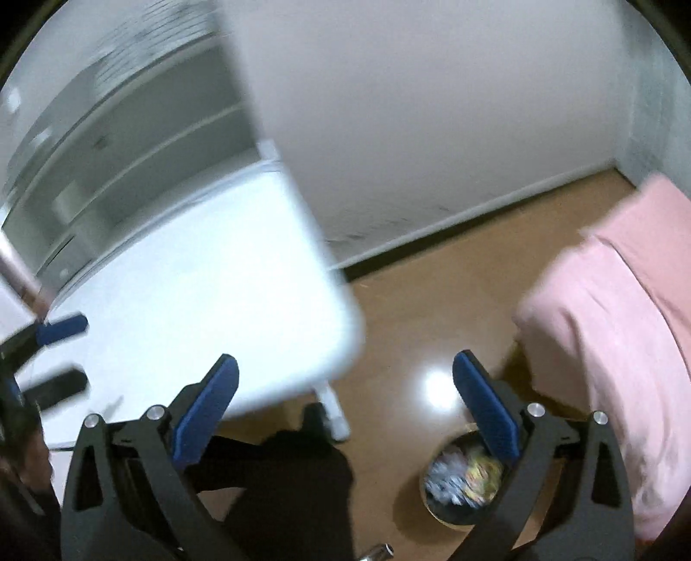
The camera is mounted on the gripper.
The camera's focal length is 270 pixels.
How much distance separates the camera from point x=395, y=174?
81.2 centimetres.
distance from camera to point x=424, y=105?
65.8 centimetres.
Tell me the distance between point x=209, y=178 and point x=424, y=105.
64.7 centimetres.
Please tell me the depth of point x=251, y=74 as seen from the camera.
45.2 centimetres.
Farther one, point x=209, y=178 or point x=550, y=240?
Point x=550, y=240.
